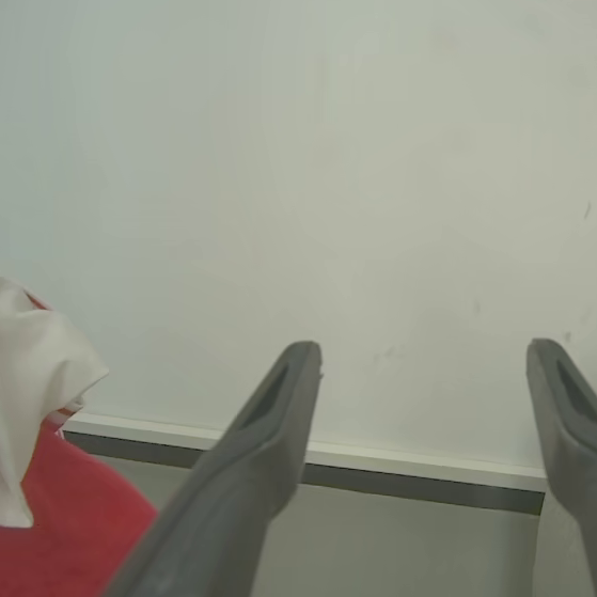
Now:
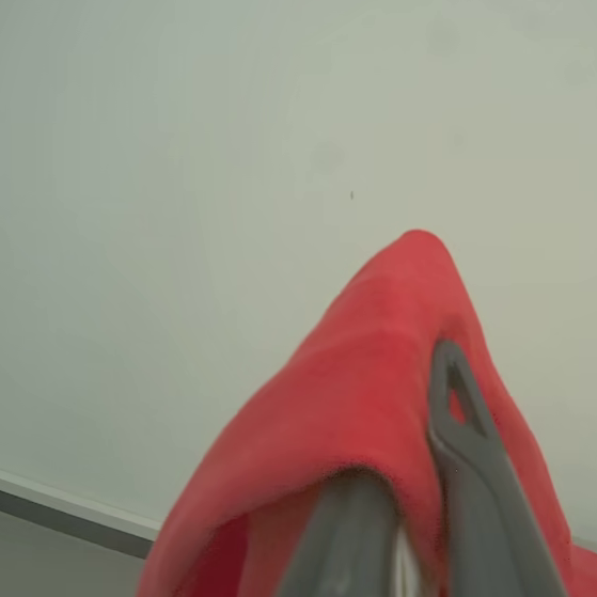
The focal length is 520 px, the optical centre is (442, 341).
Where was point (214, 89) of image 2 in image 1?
out of view
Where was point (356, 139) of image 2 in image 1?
out of view
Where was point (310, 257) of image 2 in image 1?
[351, 34]
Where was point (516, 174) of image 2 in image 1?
out of view
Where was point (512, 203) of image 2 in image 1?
out of view
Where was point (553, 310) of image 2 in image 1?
out of view
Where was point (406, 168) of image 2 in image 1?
out of view
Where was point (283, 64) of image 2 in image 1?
out of view
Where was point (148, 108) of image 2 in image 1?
out of view
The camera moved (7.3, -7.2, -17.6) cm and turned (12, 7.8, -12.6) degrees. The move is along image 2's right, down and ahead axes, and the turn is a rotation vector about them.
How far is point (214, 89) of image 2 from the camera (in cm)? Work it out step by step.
Match in image 1: out of view, so can't triangulate
Estimated depth ≈ 57.7 cm
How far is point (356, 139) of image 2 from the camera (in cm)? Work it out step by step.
Match in image 1: out of view, so can't triangulate
Estimated depth ≈ 57.5 cm
